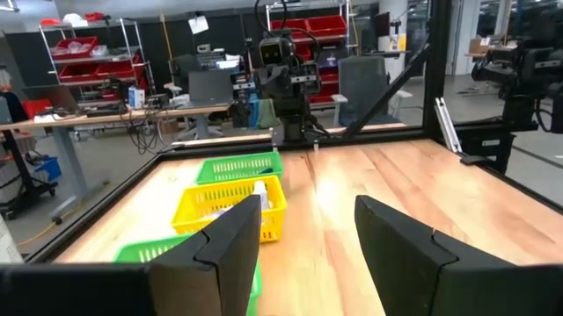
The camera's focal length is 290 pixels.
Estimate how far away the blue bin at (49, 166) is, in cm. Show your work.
True span ≈ 20.7 cm
Edges: (43, 161), (59, 176)
Span in the image = √((59 - 43)² + (176 - 161)²) = 22 px
Depth = focal length · true span / span in the image = 290 · 20.7 / 22 = 272.9 cm
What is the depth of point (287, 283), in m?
0.32
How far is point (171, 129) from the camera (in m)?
3.70
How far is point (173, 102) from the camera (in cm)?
220.5
